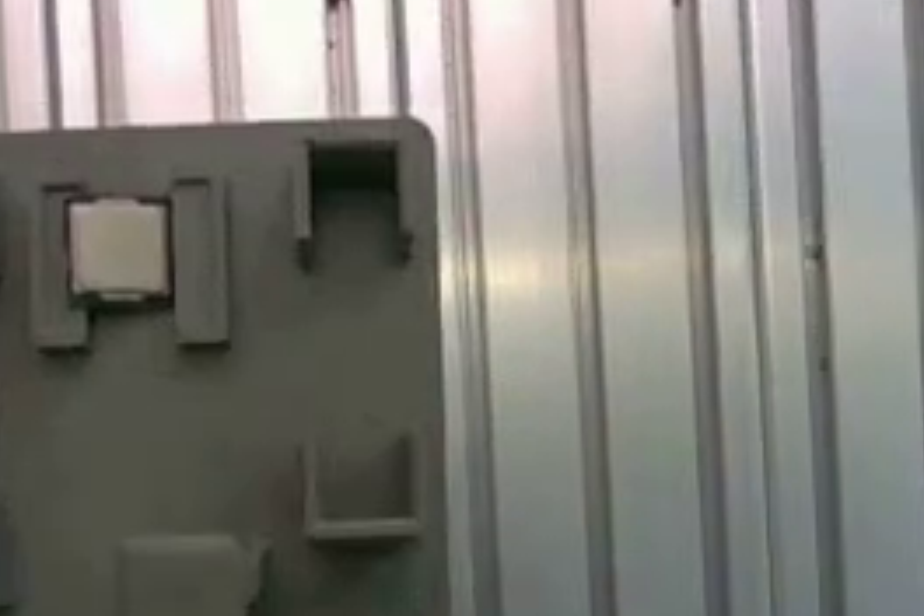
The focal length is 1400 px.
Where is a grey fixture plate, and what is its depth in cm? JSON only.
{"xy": [131, 442], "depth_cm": 46.8}
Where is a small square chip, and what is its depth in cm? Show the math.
Pixel: (117, 250)
Edge pixels: (119, 197), (119, 302)
Apparent span = 302 - 197 = 105 px
Physical span ≈ 3.6 cm
Distance from the camera = focal length · physical span / apparent span = 1400 · 3.6 / 105 = 48.0 cm
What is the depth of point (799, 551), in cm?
48.3
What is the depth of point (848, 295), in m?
0.481
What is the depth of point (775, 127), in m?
0.480
